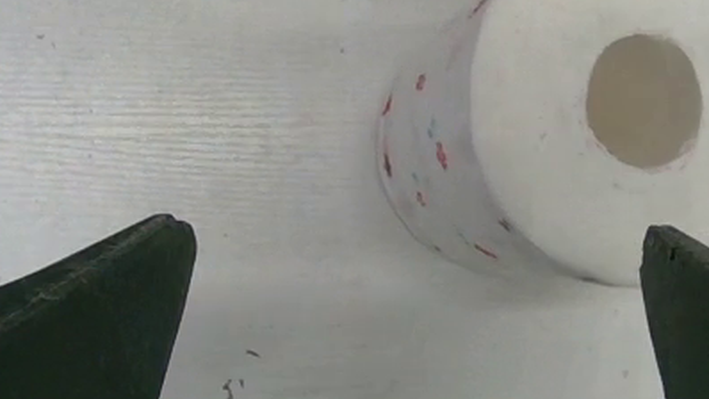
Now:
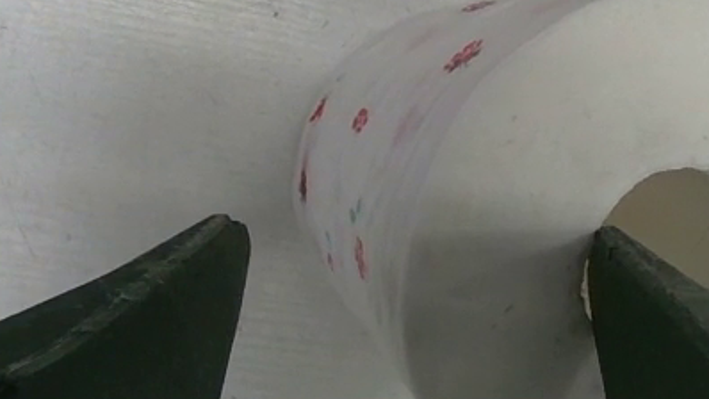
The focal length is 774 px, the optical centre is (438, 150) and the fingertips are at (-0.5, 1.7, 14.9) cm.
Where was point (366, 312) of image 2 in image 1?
[453, 192]
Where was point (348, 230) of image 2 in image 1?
[429, 148]
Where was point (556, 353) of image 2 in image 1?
[583, 162]
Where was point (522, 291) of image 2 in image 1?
[549, 123]
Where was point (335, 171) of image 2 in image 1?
[410, 126]
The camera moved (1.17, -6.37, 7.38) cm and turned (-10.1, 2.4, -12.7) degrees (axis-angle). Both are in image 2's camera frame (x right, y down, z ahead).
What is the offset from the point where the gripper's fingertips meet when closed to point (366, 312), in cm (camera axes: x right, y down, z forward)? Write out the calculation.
Match in image 1: (453, 192)
Lens distortion: small
Corrected for the turn = (453, 192) rotated by (10.1, -2.4, 12.7) degrees = (426, 55)
Shift in y = 55 - 312 = -257 px
Pixels from centre = 55 - 150 = -95 px
Depth = (focal length * move down - pixels from centre * move ahead) / shift = (774 * (-6.37) - (-95) * 7.38) / (-257) = (-4930.38 - (-701.1)) / (-257) = -4229.28 / (-257) = 16.5 cm
Right of the camera = (x - centre x) * depth / focal length = (366 - 438) * 16.5 / 774 = -1.5 cm
Down from the camera = (y - centre y) * depth / focal length = (312 - 150) * 16.5 / 774 = 3.5 cm
From the fingertips = (right, down, depth) - fingertips = (-1.5, 3.5, 16.5) - (-0.5, 1.7, 14.9) = (-1.0, 1.8, 1.6) cm
Between the fingers? no
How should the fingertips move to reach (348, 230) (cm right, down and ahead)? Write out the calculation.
Match in image 1: (429, 148)
Lens distortion: small
Corrected for the turn = (429, 148) rotated by (10.1, -2.4, 12.7) degrees = (412, 5)
Shift in y = 5 - 230 = -225 px
Pixels from centre = 5 - 150 = -145 px
Depth = (focal length * move down - pixels from centre * move ahead) / shift = (774 * (-6.37) - (-145) * 7.38) / (-225) = (-4930.38 - (-1070.1)) / (-225) = -3860.28 / (-225) = 17.2 cm
Right of the camera = (x - centre x) * depth / focal length = (348 - 438) * 17.2 / 774 = -2.0 cm
Down from the camera = (y - centre y) * depth / focal length = (230 - 150) * 17.2 / 774 = 1.8 cm
From the fingertips = (right, down, depth) - fingertips = (-2.0, 1.8, 17.2) - (-0.5, 1.7, 14.9) = (-1.5, 0.1, 2.3) cm
Between the fingers? no
